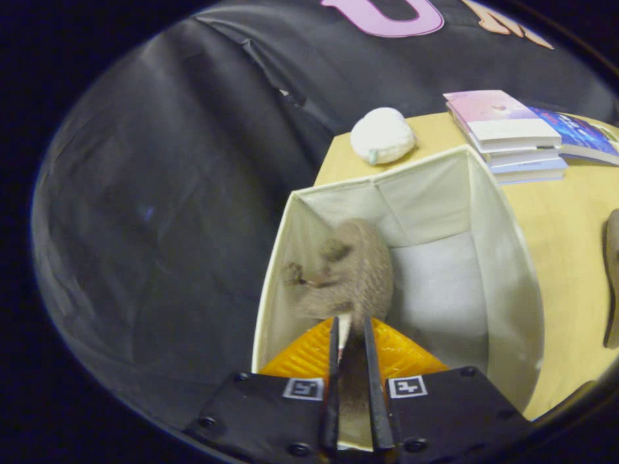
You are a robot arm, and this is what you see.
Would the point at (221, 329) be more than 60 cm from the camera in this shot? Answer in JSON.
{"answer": false}
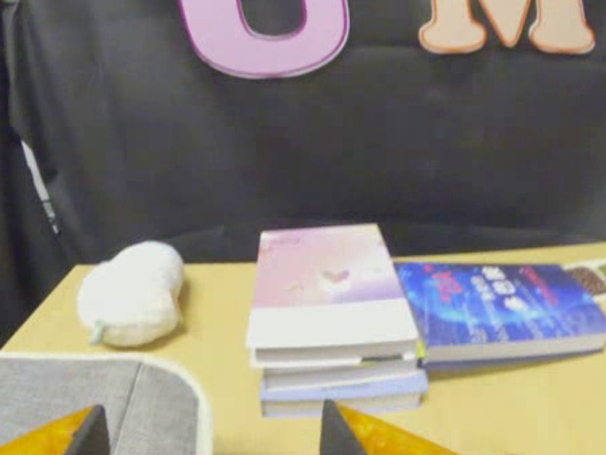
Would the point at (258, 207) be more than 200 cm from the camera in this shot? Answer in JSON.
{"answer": false}
